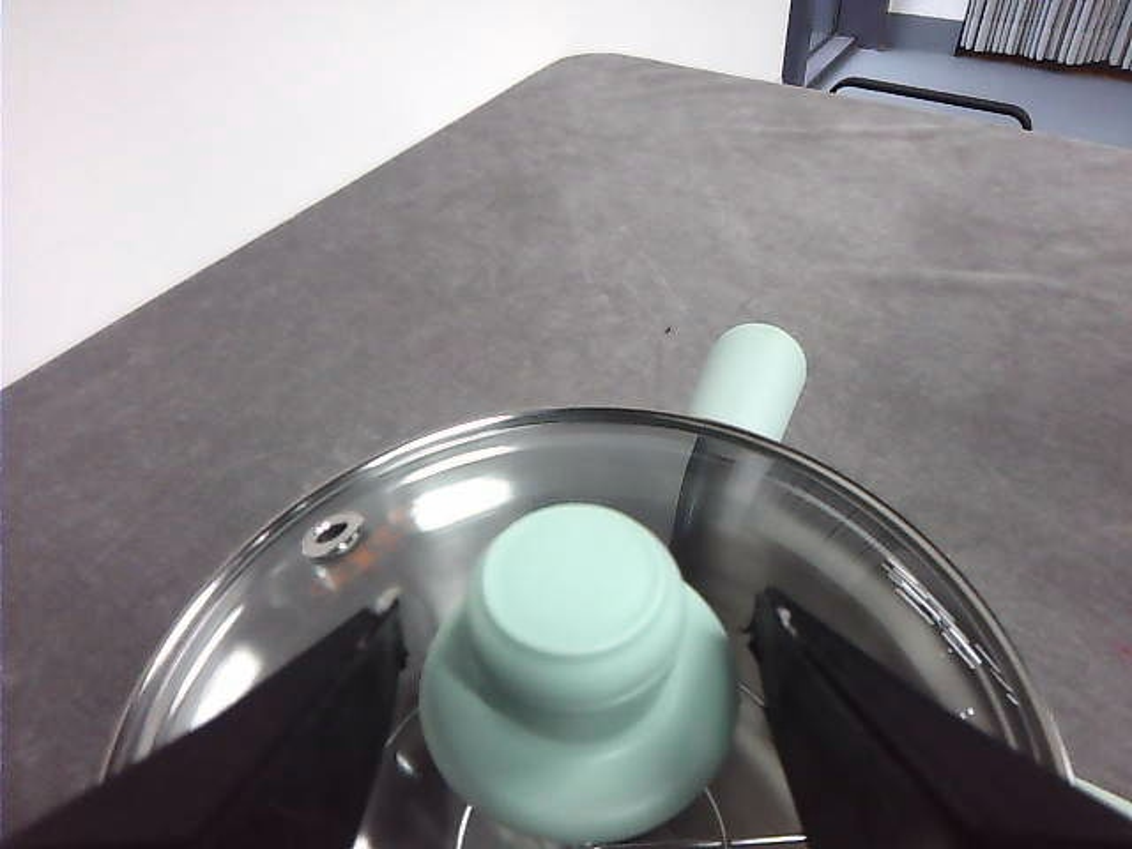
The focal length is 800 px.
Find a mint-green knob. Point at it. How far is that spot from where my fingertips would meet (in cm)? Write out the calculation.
Where the fingertips would meet: at (585, 618), depth ~ 12.3 cm
Mint-green knob: at (582, 692), depth ~ 10.4 cm
Ahead = object depth - fingertip depth = 10.4 - 12.3 = -1.9 cm
Right of the fingertips ~ -0.1 cm
Down from the fingertips ~ 0.5 cm
Total distance = sqrt(ahead**2 + right**2 + down**2) = sqrt((-1.9)**2 + (-0.1)**2 + 0.5**2) = 2.0 cm
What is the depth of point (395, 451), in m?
0.192
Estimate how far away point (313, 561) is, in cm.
17.5
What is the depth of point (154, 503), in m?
0.372
